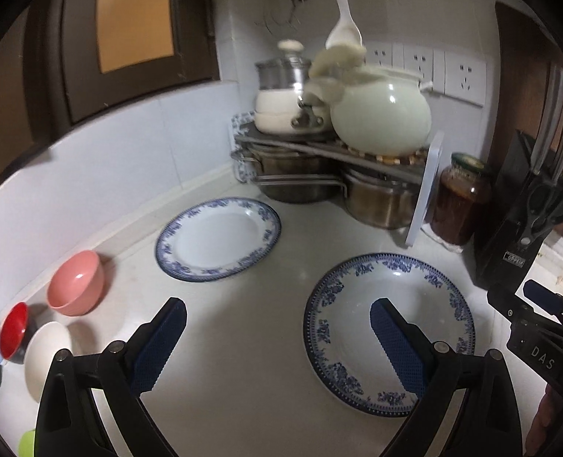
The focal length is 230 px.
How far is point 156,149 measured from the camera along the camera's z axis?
14.13 inches

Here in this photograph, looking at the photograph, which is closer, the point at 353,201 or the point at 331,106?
the point at 331,106

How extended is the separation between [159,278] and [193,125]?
0.976ft

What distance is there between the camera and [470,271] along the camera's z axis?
26.3cm

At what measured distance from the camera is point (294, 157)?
37.9 cm

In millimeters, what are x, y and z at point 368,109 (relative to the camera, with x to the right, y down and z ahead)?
(107, -147, 237)

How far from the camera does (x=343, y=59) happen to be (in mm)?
211

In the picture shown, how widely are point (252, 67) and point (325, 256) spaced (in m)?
0.440

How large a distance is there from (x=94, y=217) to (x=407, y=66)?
0.645 meters

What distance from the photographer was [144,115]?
31.2 centimetres

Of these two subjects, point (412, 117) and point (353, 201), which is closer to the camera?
point (412, 117)

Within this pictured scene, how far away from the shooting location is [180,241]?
1.207ft

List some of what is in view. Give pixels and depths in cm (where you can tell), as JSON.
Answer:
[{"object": "pale green pot", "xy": [382, 111], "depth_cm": 22.9}, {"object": "larger plate", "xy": [420, 306], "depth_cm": 23.6}, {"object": "corner rack", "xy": [339, 147], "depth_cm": 32.8}, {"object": "white bowl", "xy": [47, 357]}, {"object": "smaller plate", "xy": [219, 238], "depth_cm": 37.3}, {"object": "pink bowl", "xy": [78, 284]}]

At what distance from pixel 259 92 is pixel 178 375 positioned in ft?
1.516

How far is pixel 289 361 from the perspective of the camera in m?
0.204

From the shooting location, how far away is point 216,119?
1.403 ft

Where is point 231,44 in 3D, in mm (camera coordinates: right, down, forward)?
(-107, -407, 366)

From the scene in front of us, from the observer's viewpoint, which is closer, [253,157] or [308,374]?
[308,374]
